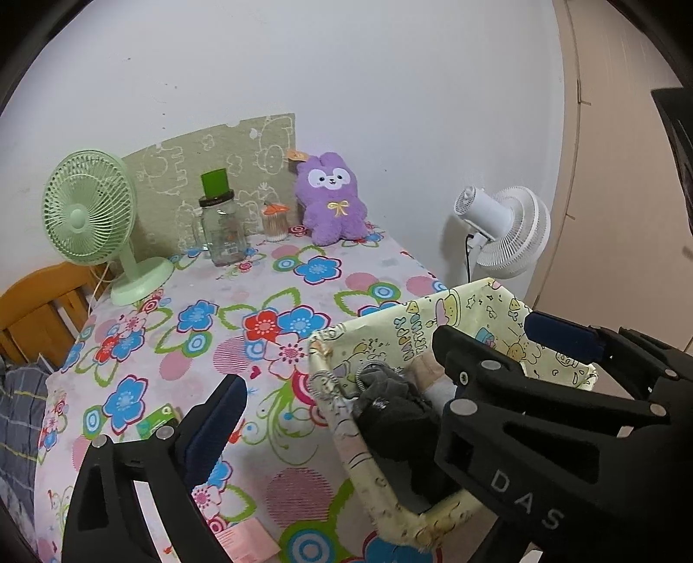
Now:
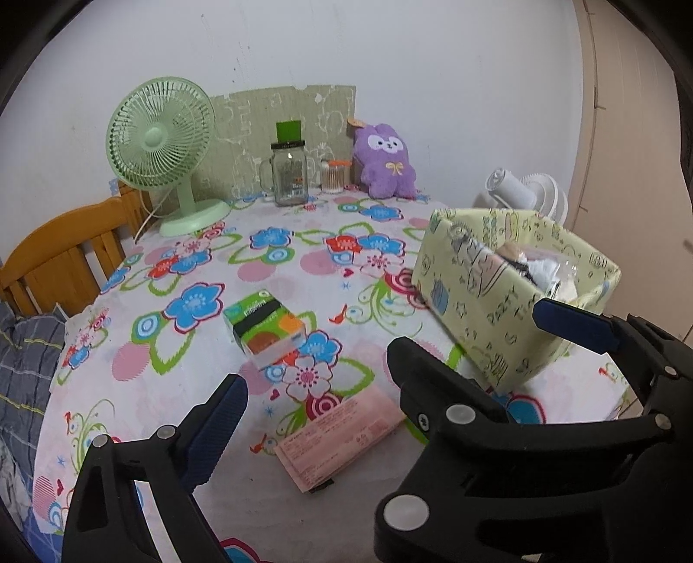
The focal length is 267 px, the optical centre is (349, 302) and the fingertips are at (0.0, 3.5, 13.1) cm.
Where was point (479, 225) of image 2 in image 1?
[388, 332]
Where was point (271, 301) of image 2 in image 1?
[169, 421]
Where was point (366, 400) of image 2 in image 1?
[243, 532]
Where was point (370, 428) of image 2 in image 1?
[241, 559]
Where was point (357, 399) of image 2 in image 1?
[236, 530]
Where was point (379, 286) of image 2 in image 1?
[282, 393]
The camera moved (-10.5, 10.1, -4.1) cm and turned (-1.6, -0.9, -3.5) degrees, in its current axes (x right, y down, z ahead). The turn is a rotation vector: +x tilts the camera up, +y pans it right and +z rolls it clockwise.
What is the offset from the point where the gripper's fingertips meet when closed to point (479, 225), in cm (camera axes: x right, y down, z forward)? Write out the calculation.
Same point in image 1: (388, 332)
Lens distortion: too large to triangulate
Depth by eye ~ 25.2 cm
Right of the camera ~ 13.8 cm
Down from the camera ~ -8.2 cm
From the fingertips = (right, down, depth) - fingertips = (13.8, -8.2, 25.2) - (0.0, 3.5, 13.1) = (13.8, -11.7, 12.1) cm
Would closing now pinch that exact spot? no
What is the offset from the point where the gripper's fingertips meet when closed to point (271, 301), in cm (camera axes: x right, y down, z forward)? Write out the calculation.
Same point in image 1: (169, 421)
Lens distortion: too large to triangulate
Depth by eye ~ 24.4 cm
Right of the camera ~ -7.3 cm
Down from the camera ~ -0.1 cm
From the fingertips = (right, down, depth) - fingertips = (-7.3, -0.1, 24.4) - (0.0, 3.5, 13.1) = (-7.3, -3.6, 11.3) cm
Would closing now pinch that exact spot? no
